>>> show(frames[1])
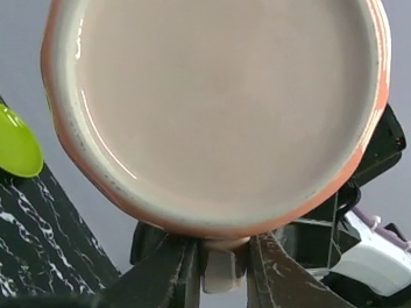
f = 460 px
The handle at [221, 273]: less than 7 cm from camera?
nope

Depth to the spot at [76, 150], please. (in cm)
10.4

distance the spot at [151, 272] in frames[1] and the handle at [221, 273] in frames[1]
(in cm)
3.6

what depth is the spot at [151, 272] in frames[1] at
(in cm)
9.3

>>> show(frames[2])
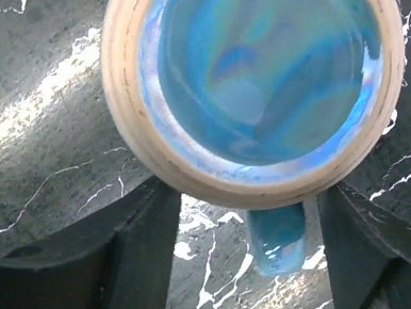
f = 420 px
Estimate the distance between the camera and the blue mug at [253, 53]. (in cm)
11.1

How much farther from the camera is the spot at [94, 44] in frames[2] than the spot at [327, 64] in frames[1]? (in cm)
10.9

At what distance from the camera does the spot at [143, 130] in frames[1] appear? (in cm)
10.5

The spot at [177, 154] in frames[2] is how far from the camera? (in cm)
11.4

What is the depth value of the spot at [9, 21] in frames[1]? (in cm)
89.6

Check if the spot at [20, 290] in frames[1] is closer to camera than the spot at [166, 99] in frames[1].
nope

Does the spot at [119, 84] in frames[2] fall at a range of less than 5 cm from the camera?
nope

